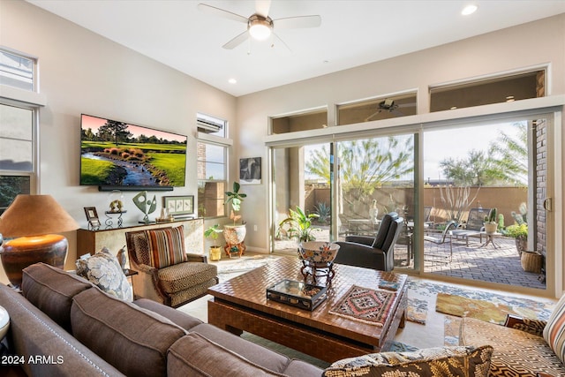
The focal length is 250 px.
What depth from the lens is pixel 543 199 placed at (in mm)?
3104

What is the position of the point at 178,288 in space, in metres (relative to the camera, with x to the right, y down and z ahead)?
(-1.04, 1.00, 2.46)

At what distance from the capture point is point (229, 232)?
4.70 m

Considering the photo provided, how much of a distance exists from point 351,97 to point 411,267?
2.95 metres

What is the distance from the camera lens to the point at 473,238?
3.56 m

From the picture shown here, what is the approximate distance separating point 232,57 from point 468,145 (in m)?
3.75

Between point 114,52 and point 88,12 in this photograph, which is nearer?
point 88,12

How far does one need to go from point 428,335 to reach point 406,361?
2056 mm

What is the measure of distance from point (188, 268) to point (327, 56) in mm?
3624

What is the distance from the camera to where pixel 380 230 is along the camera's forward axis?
10.5ft

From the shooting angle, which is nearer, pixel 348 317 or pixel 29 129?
pixel 348 317

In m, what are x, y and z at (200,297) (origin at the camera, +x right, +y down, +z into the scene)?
(-0.94, 1.26, 2.83)

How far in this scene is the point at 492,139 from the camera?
336 cm

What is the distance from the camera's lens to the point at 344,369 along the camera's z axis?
1.98ft

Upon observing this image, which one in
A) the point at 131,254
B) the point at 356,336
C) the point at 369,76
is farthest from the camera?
the point at 369,76

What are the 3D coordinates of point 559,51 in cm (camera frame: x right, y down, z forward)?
(331, -164, 294)

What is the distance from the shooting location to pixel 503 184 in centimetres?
332

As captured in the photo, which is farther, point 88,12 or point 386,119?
point 386,119

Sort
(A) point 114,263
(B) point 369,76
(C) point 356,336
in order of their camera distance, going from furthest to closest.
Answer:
(B) point 369,76, (A) point 114,263, (C) point 356,336

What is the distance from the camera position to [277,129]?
518cm

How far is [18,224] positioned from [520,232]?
17.4ft

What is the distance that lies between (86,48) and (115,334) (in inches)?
151

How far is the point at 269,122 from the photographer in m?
5.16
